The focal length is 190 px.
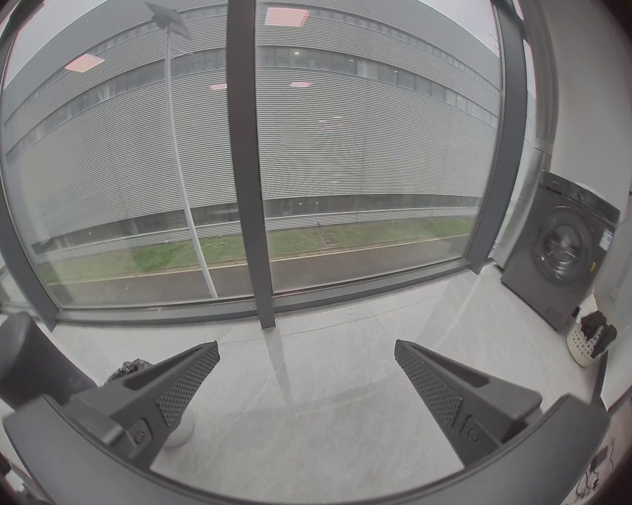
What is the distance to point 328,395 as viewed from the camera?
1.864 feet

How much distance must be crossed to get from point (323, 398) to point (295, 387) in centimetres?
10.7

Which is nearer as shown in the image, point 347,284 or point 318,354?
point 318,354

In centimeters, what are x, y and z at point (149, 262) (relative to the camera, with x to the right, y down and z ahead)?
(-69.7, 4.6, 62.5)

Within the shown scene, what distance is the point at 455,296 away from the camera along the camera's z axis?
98.0 cm

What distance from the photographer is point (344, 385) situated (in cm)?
60.1

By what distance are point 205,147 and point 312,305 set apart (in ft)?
2.61

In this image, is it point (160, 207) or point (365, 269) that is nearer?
point (160, 207)

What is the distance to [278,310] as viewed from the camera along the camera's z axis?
2.778 ft

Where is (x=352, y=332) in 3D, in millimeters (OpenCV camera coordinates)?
(163, 352, 799)

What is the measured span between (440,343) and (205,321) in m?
1.08

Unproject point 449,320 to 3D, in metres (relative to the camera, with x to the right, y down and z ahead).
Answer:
(0.694, 0.351, 0.838)

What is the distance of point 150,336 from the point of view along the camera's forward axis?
649 mm

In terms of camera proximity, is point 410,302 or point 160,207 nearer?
point 160,207

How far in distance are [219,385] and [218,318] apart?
12.23 inches

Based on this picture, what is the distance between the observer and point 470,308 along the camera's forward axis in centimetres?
89.5

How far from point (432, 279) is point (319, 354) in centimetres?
88.0

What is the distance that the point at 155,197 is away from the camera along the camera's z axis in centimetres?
52.5

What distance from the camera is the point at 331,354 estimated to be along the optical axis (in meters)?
0.71

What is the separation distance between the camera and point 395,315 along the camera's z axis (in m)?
0.88

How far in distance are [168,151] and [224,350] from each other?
2.544 ft
